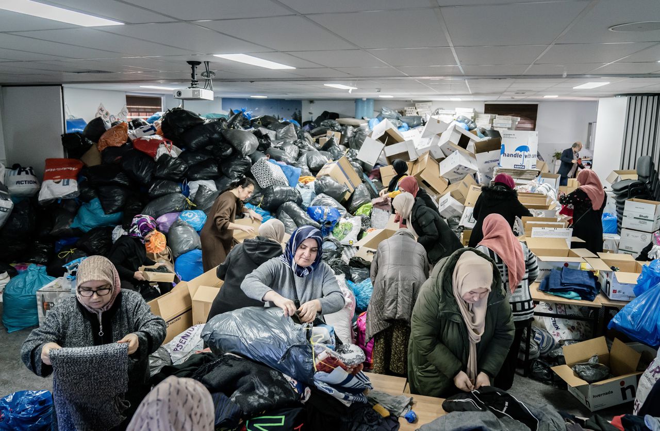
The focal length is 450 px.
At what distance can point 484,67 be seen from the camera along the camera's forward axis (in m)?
3.74

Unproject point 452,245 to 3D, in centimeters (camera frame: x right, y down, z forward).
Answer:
(89, 22, 324)

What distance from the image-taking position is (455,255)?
2.04 m

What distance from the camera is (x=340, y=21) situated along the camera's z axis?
6.76 ft

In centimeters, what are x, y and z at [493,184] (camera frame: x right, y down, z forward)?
(153, -29, 419)

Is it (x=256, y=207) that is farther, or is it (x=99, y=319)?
(x=256, y=207)

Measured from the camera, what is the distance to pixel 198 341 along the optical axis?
9.09ft

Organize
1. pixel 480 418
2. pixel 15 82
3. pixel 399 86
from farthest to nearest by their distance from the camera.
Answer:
pixel 399 86 → pixel 15 82 → pixel 480 418

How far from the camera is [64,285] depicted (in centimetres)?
361

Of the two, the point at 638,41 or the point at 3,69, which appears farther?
the point at 3,69

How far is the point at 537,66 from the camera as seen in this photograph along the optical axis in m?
3.60

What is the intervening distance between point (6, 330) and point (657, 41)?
16.7 feet

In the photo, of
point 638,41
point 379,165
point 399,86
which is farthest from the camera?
point 379,165

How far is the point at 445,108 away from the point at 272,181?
699 cm

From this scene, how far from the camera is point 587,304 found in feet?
10.0

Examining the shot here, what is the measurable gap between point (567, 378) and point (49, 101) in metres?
5.95

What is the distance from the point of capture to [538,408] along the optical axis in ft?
5.16

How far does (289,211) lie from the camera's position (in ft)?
17.6

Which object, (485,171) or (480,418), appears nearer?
(480,418)

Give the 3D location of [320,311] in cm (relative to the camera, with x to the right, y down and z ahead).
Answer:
(-4, 40, 187)

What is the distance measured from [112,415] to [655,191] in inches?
291

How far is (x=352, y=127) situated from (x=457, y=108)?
2.63m

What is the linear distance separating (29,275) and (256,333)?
334cm
